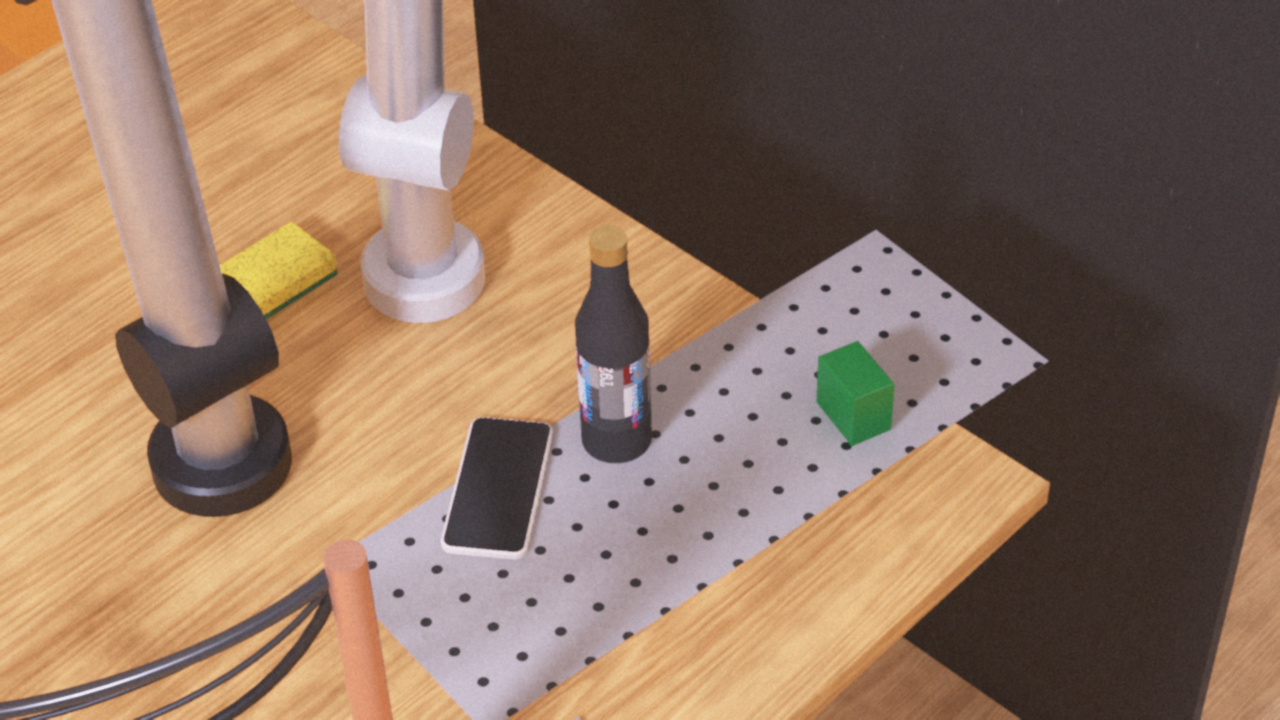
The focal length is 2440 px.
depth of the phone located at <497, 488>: 2.02 m.
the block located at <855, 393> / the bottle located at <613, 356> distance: 0.21 m.
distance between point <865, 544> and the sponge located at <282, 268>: 0.59 m.
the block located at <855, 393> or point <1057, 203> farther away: Point <1057, 203>.
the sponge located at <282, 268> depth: 2.18 m.
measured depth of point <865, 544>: 1.98 m.
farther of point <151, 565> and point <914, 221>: Point <914, 221>.
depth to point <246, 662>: 1.62 m.
